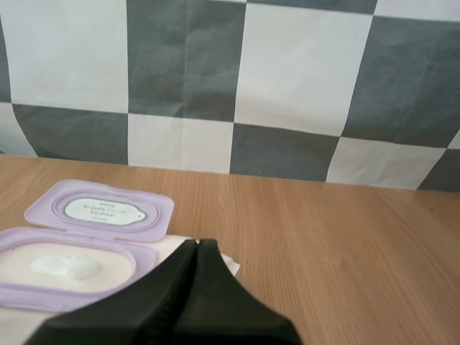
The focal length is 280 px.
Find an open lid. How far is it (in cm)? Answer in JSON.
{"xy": [100, 209], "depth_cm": 24.3}
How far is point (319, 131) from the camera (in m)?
0.402
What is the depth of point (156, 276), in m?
0.080
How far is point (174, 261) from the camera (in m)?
0.091
